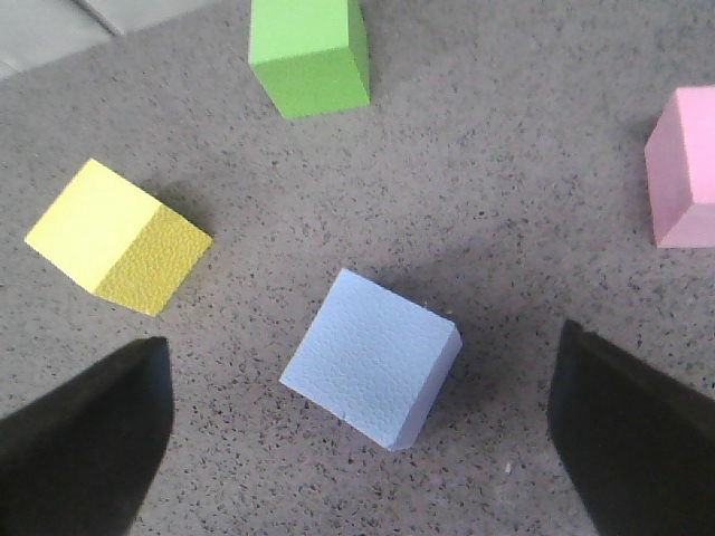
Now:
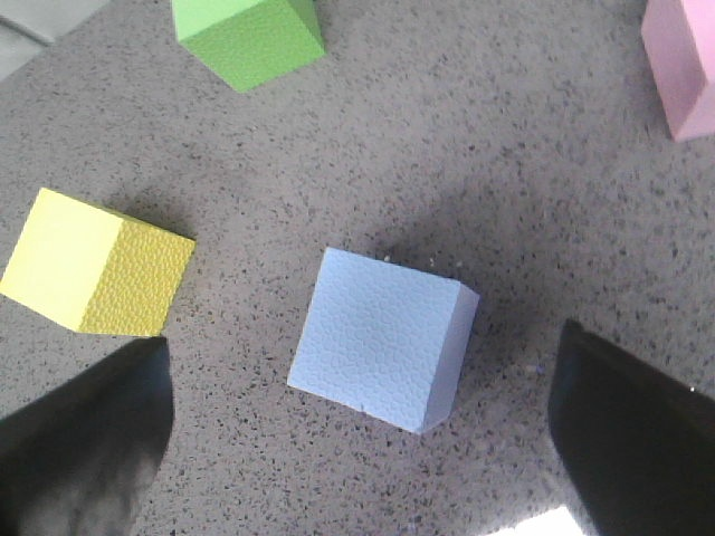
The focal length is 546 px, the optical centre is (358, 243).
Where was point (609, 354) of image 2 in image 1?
on the gripper
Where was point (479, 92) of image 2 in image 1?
[498, 167]
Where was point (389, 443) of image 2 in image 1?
[350, 461]
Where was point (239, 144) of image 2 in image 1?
[274, 162]
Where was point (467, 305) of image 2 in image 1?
[453, 347]
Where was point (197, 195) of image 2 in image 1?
[224, 198]
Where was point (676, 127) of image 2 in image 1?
[660, 235]
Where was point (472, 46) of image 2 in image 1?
[499, 127]
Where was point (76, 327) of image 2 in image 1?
[92, 290]
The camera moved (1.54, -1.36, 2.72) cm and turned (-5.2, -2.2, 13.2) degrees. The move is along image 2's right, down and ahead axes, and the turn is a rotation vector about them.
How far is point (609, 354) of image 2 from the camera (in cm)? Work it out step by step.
In image 1: it moves with the camera, so can't triangulate
Depth ≈ 8.6 cm
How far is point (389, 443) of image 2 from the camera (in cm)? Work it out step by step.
In image 1: (350, 461)
Lens distortion: small
Corrected for the turn = (350, 461) rotated by (5.2, 2.2, -13.2) degrees = (414, 400)
Parallax in y = 400 - 443 = -43 px
Pixels from centre = 400 - 243 = 157 px
Depth = (focal length · move down - pixels from centre · move ahead) / parallax = (546 · (-1.36) - 157 · 2.72) / (-43) = (-742.56 - 427.04) / (-43) = -1169.6 / (-43) = 27.2 cm
